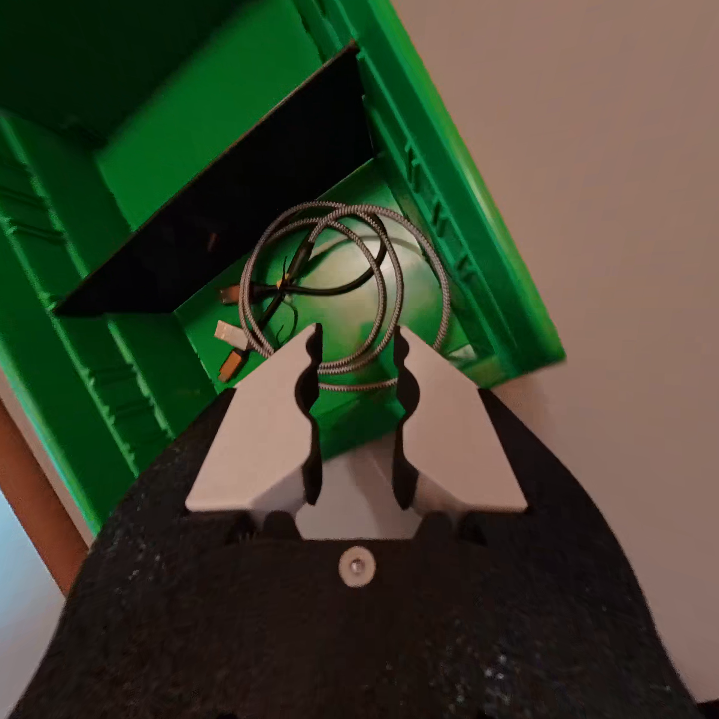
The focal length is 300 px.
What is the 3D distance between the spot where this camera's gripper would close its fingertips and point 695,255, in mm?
186

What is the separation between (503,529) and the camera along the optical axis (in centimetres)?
5.9

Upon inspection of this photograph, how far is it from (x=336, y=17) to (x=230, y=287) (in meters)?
0.151

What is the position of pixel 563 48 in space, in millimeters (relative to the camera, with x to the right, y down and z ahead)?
(111, -169, 164)

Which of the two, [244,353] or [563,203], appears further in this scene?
[244,353]

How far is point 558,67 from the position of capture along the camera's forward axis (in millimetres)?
166

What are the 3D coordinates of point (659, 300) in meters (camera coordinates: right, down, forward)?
(0.168, -0.033, 0.169)

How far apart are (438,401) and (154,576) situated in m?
0.075

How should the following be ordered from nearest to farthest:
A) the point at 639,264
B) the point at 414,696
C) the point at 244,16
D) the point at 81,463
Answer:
the point at 414,696, the point at 81,463, the point at 639,264, the point at 244,16

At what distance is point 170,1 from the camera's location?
0.588ft

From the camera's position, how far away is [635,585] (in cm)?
5.1

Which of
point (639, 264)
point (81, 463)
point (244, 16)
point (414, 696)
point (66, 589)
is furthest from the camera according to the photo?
point (66, 589)

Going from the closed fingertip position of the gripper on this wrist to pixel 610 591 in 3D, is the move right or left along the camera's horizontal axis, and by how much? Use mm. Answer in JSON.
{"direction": "right", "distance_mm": 42}

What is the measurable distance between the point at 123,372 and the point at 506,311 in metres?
0.210

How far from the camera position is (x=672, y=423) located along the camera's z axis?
174 millimetres

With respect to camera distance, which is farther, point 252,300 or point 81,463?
point 252,300

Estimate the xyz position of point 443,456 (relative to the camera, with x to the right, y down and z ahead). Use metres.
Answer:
(0.020, 0.024, 0.073)

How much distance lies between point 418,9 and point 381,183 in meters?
0.098

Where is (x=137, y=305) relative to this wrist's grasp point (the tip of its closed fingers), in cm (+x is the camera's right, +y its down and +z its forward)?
(-14.6, -2.1, 4.5)

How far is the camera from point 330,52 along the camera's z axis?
0.159m

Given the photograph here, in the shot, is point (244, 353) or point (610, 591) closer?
point (610, 591)

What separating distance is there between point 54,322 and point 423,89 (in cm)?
20.8

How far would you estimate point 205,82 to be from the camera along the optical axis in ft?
0.681

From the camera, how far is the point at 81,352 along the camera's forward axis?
16.8 centimetres

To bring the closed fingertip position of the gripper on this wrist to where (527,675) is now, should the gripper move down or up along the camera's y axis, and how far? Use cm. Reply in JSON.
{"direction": "down", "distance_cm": 5.6}

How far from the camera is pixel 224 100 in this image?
8.11 inches

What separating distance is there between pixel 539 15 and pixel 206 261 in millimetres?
236
